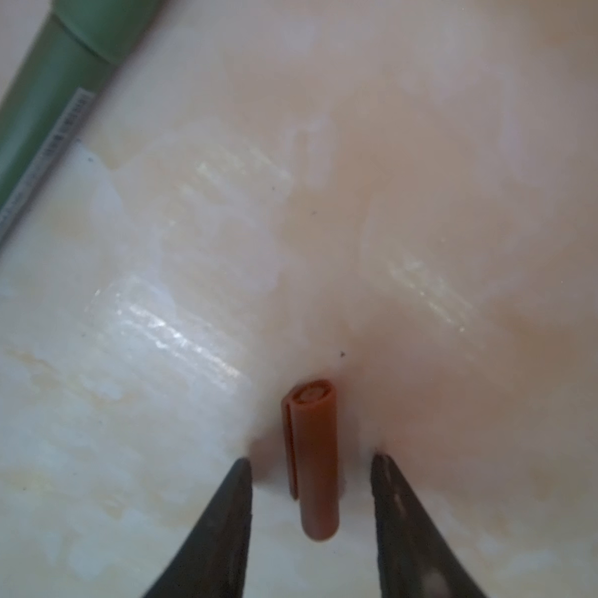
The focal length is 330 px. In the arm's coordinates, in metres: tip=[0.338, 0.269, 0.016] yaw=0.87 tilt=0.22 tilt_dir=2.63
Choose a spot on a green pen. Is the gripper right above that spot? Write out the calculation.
Green pen: pixel (3, 171)
Where the gripper would land: (310, 479)
Gap right in the picture ≈ -0.068 m
Gap up in the picture ≈ 0.077 m
Picture right, in the arm's axes = (cos(yaw), sin(yaw)) = (cos(0.87), sin(0.87)) = (0.645, 0.764)
Picture up, in the arm's axes = (-sin(yaw), cos(yaw)) = (-0.764, 0.645)
Move = gap right × picture right + gap up × picture up = -0.068 × (0.645, 0.764) + 0.077 × (-0.764, 0.645) = (-0.103, -0.002) m
Target = tip + move = (0.338, 0.269) + (-0.103, -0.002) = (0.235, 0.267) m
Length of the move = √((-0.103)² + (-0.002)²) = 0.103 m
Lined up (within 0.02 m)? 0.103 ≥ 0.02, so no
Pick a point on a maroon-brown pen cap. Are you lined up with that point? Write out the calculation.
Maroon-brown pen cap: pixel (311, 419)
Where the gripper would land: (310, 479)
Gap right in the picture ≈ 0.001 m
Gap up in the picture ≈ 0.023 m
Picture right, in the arm's axes = (cos(yaw), sin(yaw)) = (cos(0.87), sin(0.87)) = (0.645, 0.764)
Picture up, in the arm's axes = (-sin(yaw), cos(yaw)) = (-0.764, 0.645)
Move = gap right × picture right + gap up × picture up = 0.001 × (0.645, 0.764) + 0.023 × (-0.764, 0.645) = (-0.017, 0.016) m
Target = tip + move = (0.338, 0.269) + (-0.017, 0.016) = (0.321, 0.285) m
Length of the move = √((-0.017)² + 0.016²) = 0.023 m
Lined up (within 0.02 m)? 0.023 ≥ 0.02, so no
